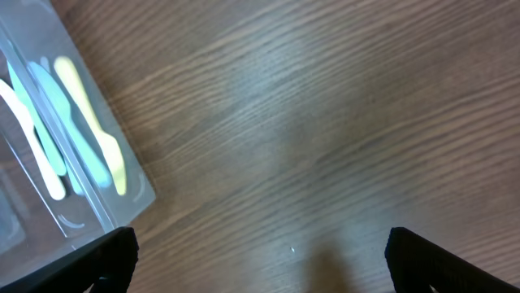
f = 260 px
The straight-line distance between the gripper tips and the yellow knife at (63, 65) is 331 mm.
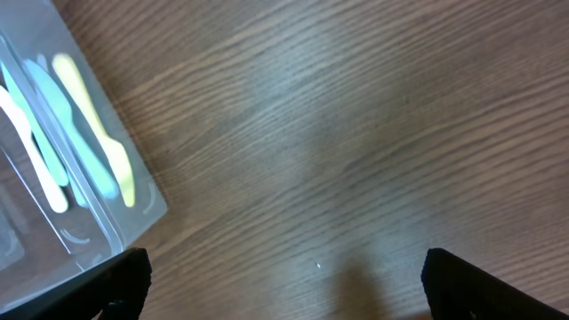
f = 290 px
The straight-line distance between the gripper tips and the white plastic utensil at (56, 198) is 364 mm.
